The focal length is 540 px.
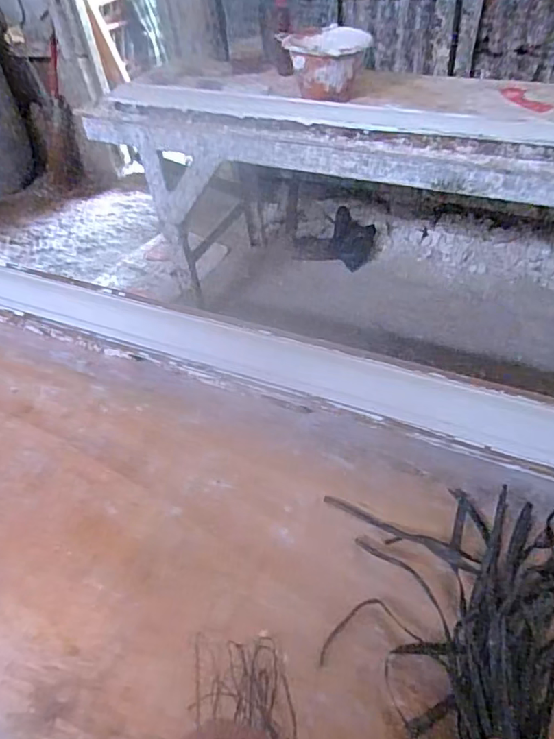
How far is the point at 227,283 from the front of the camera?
2.495 m

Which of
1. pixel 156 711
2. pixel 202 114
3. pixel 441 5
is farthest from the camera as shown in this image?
pixel 441 5

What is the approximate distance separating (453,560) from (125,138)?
5.523ft

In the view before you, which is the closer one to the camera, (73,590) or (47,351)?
(73,590)

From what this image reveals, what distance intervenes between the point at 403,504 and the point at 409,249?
2116 mm

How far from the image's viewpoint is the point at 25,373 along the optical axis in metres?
0.885

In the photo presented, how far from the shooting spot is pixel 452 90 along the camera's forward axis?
1.713 m

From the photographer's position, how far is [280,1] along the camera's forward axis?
1.911 metres

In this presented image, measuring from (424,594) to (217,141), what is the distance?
4.838ft

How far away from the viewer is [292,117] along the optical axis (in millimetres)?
1507

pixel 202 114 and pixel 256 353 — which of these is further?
pixel 202 114

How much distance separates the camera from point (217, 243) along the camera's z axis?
259.8 centimetres

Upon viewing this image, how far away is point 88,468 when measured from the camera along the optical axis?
0.727 m

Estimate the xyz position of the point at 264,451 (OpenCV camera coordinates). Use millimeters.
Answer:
(-17, 110, 722)

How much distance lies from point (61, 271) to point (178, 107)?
4.354 ft

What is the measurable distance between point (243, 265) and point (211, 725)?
7.722 ft

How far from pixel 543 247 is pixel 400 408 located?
2.077 meters

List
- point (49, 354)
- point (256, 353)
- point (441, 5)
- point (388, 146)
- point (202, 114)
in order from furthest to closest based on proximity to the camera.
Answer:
point (441, 5) → point (202, 114) → point (388, 146) → point (49, 354) → point (256, 353)

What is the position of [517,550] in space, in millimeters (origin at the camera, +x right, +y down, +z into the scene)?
(259, 195, 581)

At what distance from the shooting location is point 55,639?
0.578m

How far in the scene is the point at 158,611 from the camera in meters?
0.587

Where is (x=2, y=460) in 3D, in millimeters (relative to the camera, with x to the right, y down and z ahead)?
(-388, 128, 762)

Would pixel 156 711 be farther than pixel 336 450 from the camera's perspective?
No
